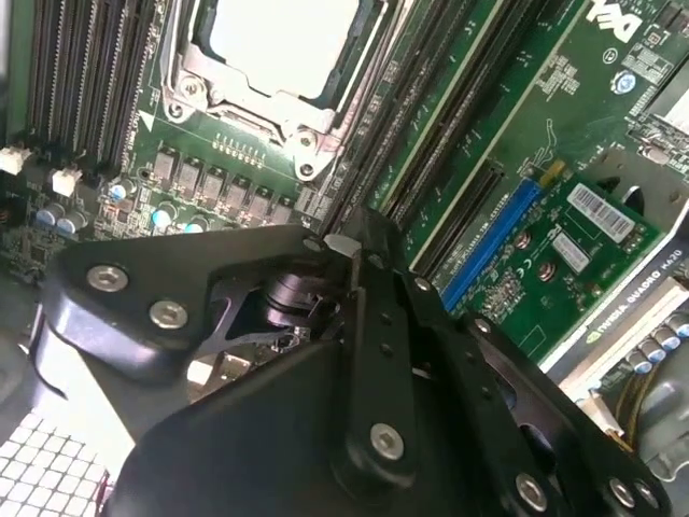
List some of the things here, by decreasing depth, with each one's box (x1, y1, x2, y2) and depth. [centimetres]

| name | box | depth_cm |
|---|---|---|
| green computer motherboard | [0, 0, 689, 362] | 17.3 |
| white metal mesh | [0, 414, 104, 517] | 15.3 |

